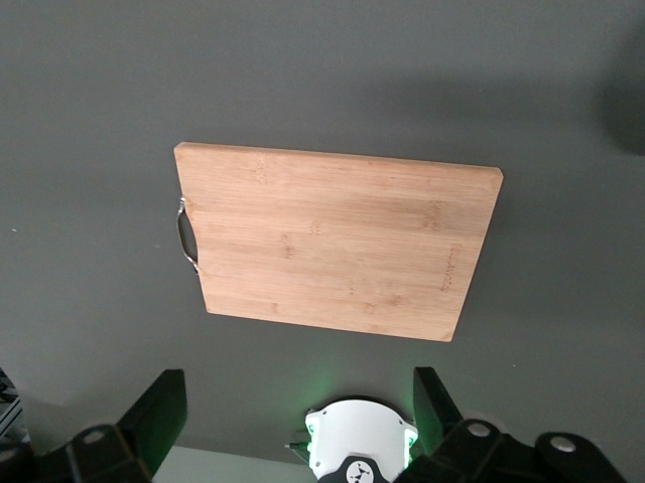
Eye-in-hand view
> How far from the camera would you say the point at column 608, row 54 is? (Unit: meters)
~0.317 metres
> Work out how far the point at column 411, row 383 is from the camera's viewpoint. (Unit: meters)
~0.584 metres
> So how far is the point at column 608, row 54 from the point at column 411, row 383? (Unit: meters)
~0.463 metres
